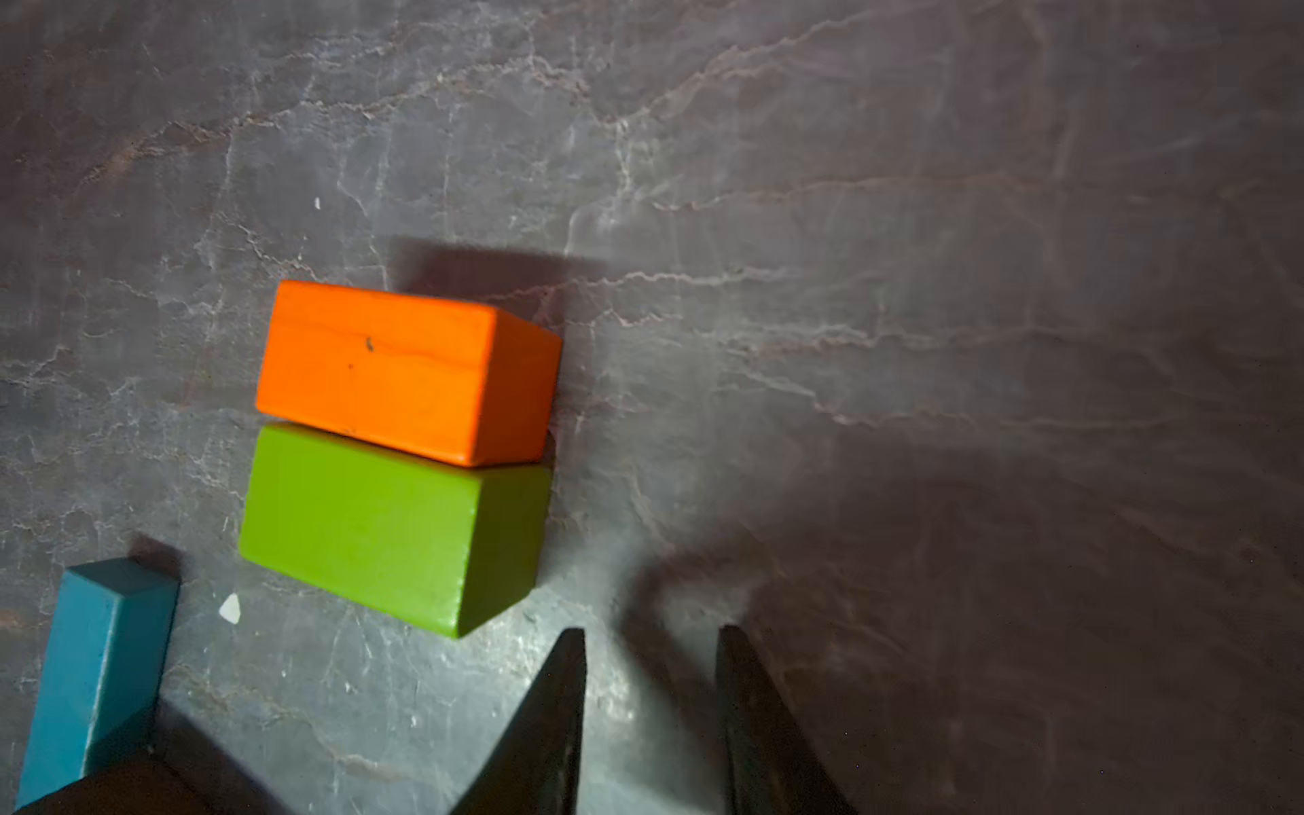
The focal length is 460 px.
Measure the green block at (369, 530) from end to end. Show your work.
Real size ~ 6.6 cm
Opposite edges: (245, 510), (538, 558)
Size in the image = sqrt((538 - 245)**2 + (558 - 510)**2) = 297 px
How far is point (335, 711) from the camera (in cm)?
12.8
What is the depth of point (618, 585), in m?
0.108
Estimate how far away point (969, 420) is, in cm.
9.1
